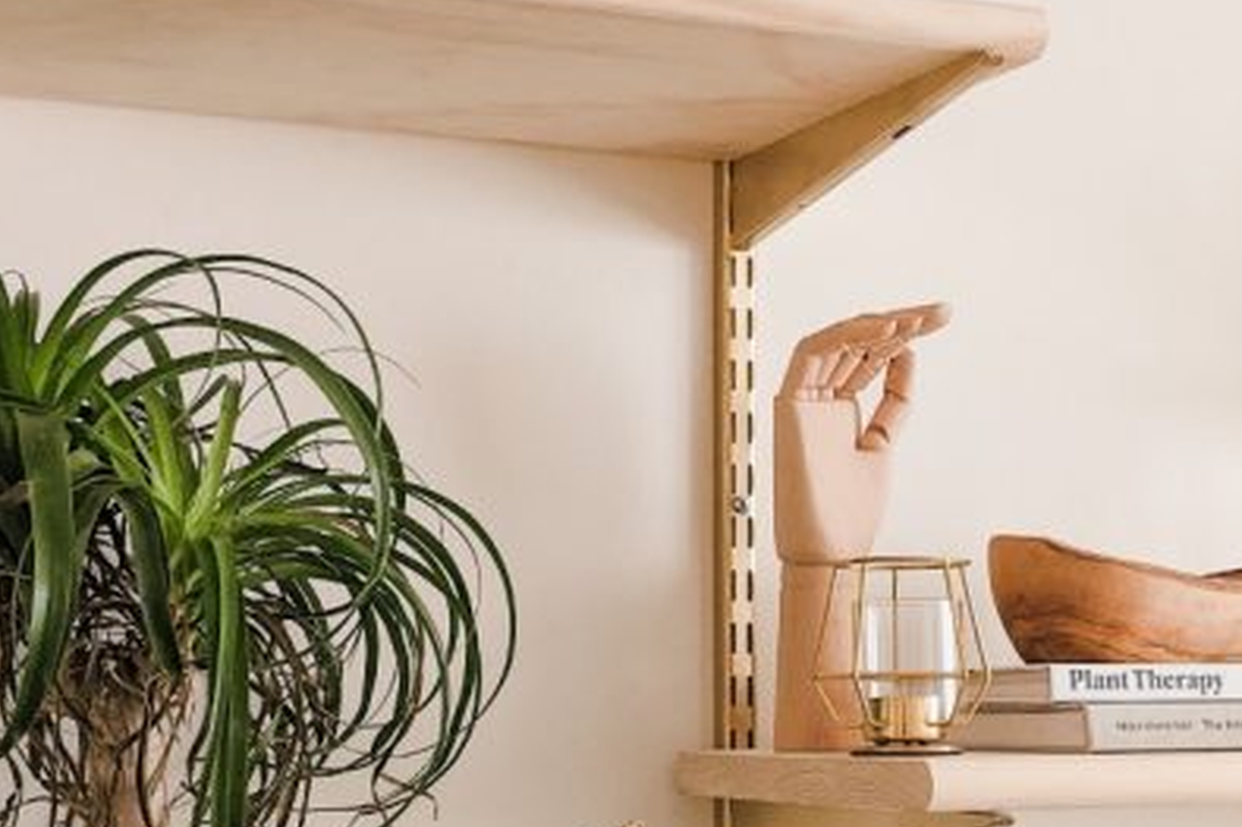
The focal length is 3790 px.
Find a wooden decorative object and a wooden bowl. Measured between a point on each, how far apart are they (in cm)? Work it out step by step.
Wooden decorative object: pixel (834, 495), depth: about 190.2 cm
Wooden bowl: pixel (1130, 605), depth: about 188.9 cm
Difference across the image: about 15.7 cm
Depth difference = 190.2 - 188.9 = 1.3 cm
Total distance = sqrt(difference across the image^2 + depth difference^2) = sqrt(15.7^2 + 1.3^2) = 15.8 cm
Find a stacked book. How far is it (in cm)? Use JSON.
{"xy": [1215, 705], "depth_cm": 185.1}
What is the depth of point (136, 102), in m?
1.88
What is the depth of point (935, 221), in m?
2.06
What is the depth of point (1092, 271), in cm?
209.8
